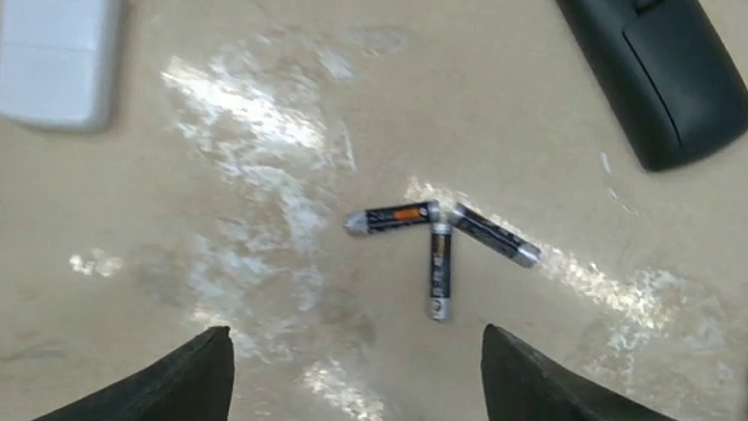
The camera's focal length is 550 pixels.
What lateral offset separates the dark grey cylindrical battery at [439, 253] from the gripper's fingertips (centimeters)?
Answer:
right: 3.5
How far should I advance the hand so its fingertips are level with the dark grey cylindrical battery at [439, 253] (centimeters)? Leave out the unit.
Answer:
8.0
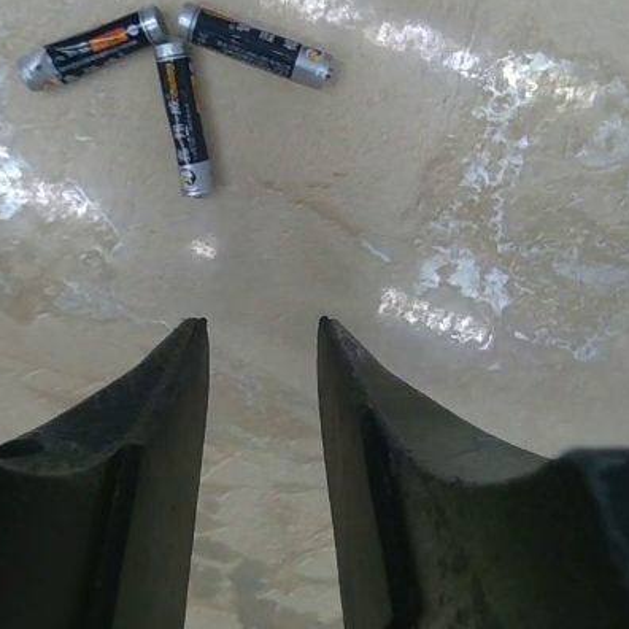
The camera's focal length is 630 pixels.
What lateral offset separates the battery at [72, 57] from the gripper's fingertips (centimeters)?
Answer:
left: 5.2
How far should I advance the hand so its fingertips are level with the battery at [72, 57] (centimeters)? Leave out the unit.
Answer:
6.8
